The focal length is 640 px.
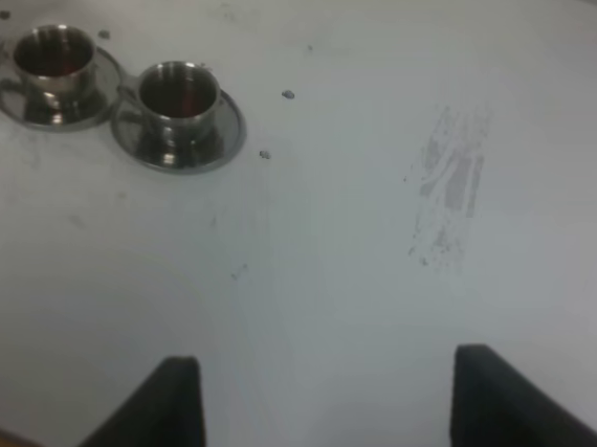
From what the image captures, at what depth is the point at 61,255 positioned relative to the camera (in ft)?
1.306

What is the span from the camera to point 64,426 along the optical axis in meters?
0.339

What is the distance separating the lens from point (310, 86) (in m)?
0.526

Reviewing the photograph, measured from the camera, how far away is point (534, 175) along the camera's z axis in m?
0.504

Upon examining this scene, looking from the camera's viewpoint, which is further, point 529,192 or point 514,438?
point 529,192

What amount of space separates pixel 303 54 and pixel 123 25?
0.152 meters

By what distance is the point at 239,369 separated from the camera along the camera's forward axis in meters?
0.372

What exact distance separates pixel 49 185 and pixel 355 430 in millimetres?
252

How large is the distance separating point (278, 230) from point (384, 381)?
0.403 ft

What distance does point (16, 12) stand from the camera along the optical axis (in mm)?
523

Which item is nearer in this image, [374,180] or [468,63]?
[374,180]

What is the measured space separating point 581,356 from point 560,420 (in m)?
0.358

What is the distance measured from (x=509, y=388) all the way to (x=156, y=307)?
0.314 metres

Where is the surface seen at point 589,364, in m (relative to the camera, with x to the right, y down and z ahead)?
(0.184, 0.090, 0.409)

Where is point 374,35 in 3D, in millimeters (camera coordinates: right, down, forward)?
(69, -171, 579)

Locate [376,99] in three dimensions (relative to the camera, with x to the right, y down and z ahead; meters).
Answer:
(0.065, -0.102, 0.528)

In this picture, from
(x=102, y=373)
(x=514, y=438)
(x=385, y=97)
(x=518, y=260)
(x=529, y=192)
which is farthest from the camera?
(x=385, y=97)

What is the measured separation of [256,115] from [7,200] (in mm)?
187

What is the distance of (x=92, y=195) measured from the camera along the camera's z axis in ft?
1.405

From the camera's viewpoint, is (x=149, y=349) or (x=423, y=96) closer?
(x=149, y=349)

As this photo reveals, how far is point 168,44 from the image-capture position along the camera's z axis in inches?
20.82

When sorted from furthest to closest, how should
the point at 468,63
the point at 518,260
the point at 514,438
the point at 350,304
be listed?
the point at 468,63
the point at 518,260
the point at 350,304
the point at 514,438

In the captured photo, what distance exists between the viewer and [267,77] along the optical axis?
0.524 m
